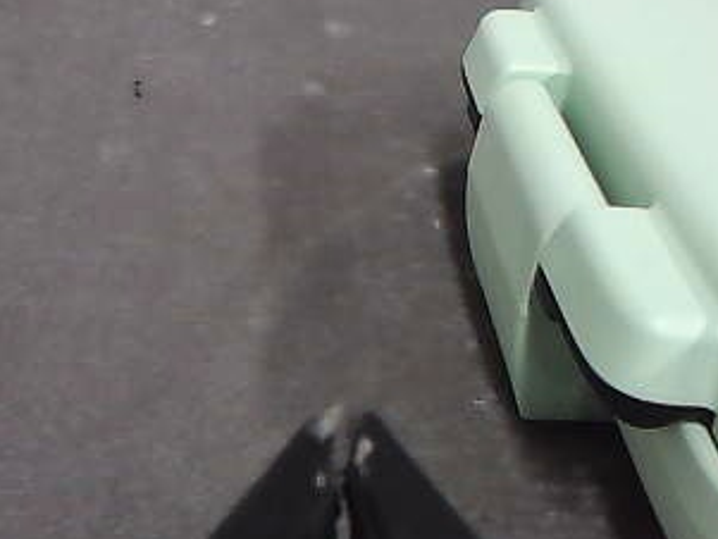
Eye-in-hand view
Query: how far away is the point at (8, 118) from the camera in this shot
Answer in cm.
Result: 41.9 cm
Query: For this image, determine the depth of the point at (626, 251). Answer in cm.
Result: 24.9 cm
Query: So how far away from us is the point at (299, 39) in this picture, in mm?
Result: 516 mm
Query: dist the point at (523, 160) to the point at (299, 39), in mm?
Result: 241 mm
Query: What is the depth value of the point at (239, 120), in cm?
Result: 44.0 cm
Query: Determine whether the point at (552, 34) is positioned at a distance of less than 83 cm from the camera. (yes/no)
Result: yes
